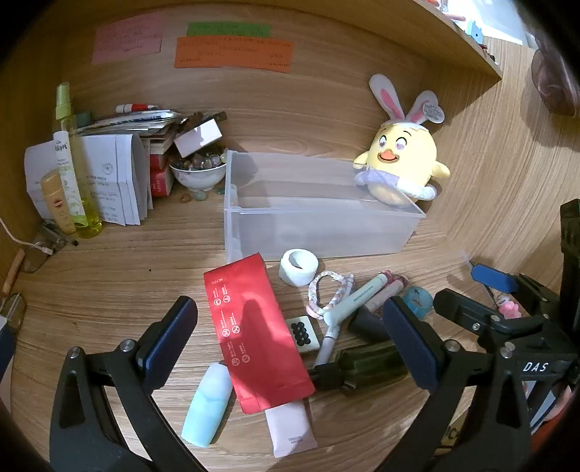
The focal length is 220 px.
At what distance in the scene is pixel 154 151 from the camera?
26.3 centimetres

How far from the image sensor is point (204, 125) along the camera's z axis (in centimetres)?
29.6

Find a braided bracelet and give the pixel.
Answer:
(328, 291)

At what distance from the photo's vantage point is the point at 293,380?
12.9 cm

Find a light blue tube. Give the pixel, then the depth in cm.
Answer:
(208, 403), 11.7 cm

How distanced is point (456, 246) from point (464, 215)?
0.214 feet

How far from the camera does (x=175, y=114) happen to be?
0.812 feet

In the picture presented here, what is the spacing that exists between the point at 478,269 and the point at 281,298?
0.704 ft

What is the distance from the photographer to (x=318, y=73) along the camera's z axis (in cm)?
34.2

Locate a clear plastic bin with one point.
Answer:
(319, 225)

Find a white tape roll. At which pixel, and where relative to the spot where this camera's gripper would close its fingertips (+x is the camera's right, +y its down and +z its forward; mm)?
(299, 267), offset (11, 1, 116)

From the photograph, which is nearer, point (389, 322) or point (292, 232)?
point (389, 322)

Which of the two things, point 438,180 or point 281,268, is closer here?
point 281,268

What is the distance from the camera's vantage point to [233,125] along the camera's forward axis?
0.372 metres

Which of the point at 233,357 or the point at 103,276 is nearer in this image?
the point at 233,357

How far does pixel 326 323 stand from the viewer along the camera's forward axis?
0.606ft

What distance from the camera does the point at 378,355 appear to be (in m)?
0.140

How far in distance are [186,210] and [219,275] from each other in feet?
0.576

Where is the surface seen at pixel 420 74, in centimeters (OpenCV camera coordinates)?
(31.2, -38.1, 35.8)

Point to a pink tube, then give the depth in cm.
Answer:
[290,425], 11.8 cm

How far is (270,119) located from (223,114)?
97mm

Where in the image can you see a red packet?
(254, 334)

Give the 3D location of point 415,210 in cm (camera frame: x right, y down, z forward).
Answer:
(18.0, -3.5, 28.2)
